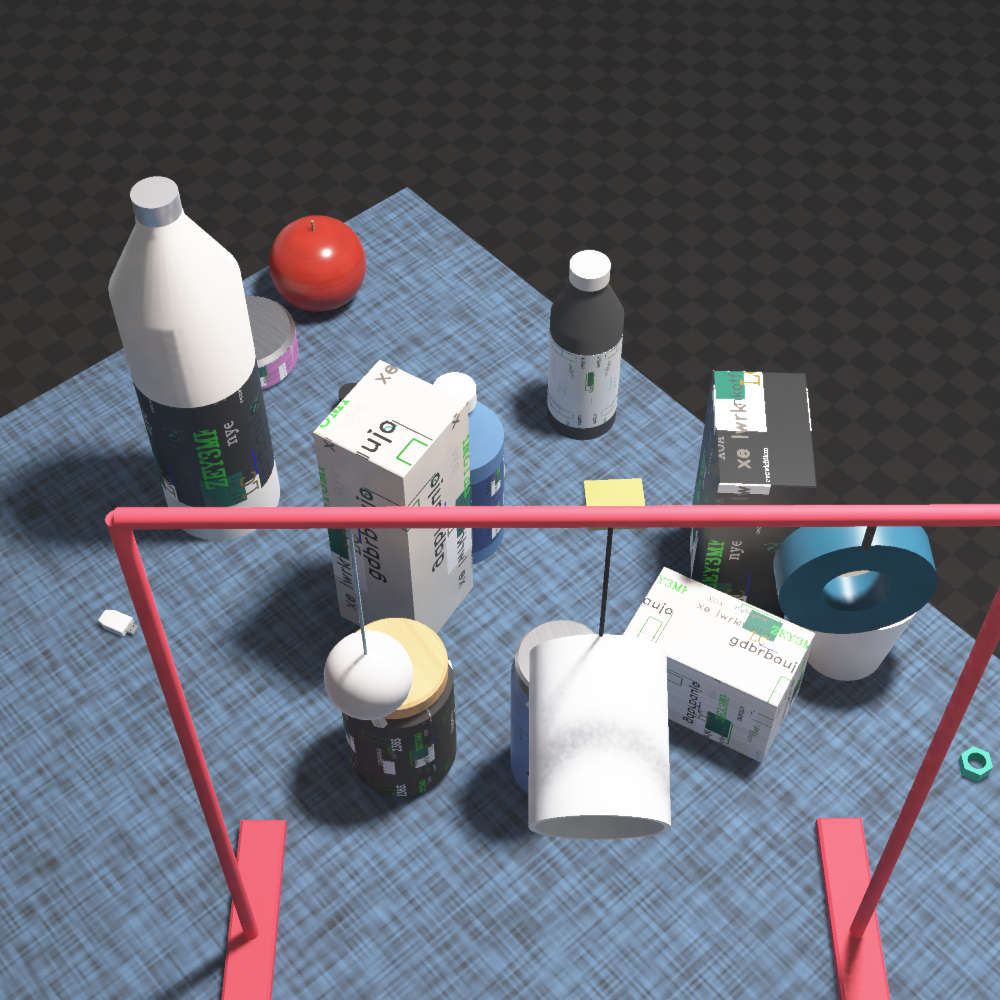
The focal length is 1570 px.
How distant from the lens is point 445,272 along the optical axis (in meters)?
1.387

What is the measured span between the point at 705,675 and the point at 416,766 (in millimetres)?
201

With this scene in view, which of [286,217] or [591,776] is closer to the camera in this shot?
[591,776]

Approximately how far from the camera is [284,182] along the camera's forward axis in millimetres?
2645

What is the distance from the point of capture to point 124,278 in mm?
1023

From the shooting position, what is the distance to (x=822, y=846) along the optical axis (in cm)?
103.9

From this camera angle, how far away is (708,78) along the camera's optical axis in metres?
2.812

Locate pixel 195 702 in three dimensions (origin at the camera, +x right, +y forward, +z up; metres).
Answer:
(-0.217, 1.120, -0.145)

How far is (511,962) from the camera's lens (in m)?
1.003

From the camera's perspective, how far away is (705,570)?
109.2 centimetres

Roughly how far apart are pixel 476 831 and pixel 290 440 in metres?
0.376

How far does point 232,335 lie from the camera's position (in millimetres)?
1058

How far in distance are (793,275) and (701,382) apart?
0.282 m

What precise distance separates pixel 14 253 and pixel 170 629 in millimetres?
1566

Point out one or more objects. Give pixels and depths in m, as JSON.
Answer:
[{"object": "bottle", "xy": [192, 360], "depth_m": 1.049}, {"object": "plug", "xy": [117, 623], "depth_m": 1.153}]

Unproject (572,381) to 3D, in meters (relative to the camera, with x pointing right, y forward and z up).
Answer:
(0.056, 1.215, 0.092)

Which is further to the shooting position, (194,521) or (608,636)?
(608,636)

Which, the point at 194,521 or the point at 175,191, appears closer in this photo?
the point at 194,521
